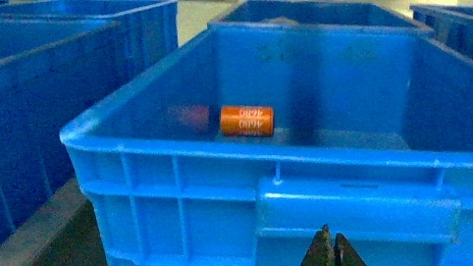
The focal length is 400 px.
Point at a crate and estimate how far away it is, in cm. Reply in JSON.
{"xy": [451, 174], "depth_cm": 20.1}
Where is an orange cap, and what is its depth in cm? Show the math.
Location: (253, 121)
Edges: (220, 121), (273, 121)
Apparent size = 273 - 220 = 53 px
Actual size ≈ 7.5 cm
Depth = focal length · actual size / apparent size = 400 · 7.5 / 53 = 56.6 cm
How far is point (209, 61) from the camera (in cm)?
53.9
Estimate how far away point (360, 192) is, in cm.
19.7
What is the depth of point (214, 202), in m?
0.21
